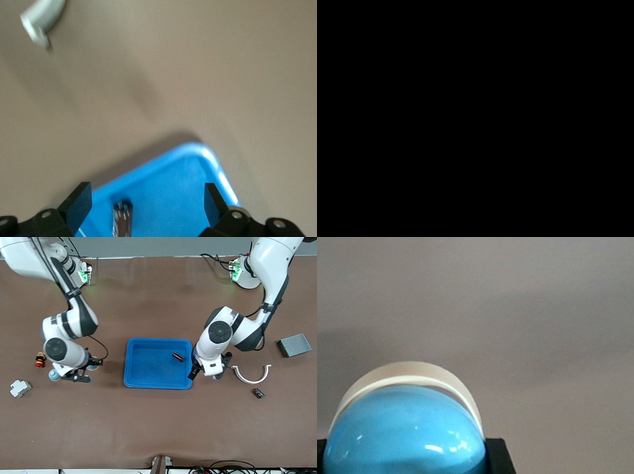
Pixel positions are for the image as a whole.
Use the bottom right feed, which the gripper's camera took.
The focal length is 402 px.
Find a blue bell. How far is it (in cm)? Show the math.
Position in the image: (404, 469)
Opposite edges: (323, 457), (485, 457)
Size in pixels = 485 − 323 = 162 px
Real size ≈ 5.4 cm
Depth = focal length × real size / size in pixels = 402 × 5.4 / 162 = 13.4 cm
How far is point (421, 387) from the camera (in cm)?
14.1
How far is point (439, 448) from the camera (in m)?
0.126
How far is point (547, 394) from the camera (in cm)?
27.4
